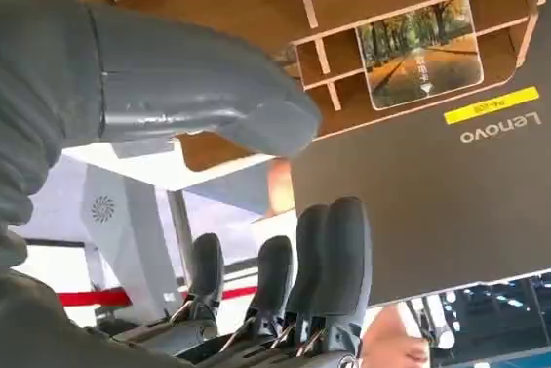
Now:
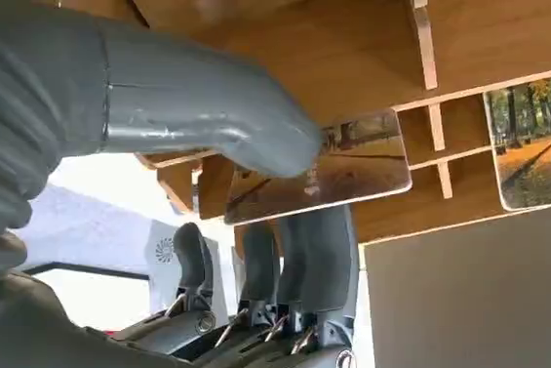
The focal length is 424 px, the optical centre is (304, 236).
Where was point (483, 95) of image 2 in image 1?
[354, 29]
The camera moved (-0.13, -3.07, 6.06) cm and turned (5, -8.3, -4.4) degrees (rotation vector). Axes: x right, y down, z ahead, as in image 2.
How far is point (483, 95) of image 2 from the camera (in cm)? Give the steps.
Same point in image 1: (354, 29)
Lens distortion: small
Corrected for the turn = (354, 29) rotated by (-5, 8.3, 4.4) degrees = (429, 74)
Disparity in x = 429 − 483 = -54 px
Pixels from centre = 429 − 304 = 125 px
Depth = (focal length × move right − pixels from centre × move ahead) ÷ disparity = (424 × (-0.13) − 125 × 6.06) ÷ (-54) = (-55.12 − 757.5) ÷ (-54) = -812.62 ÷ (-54) = 15.0 cm
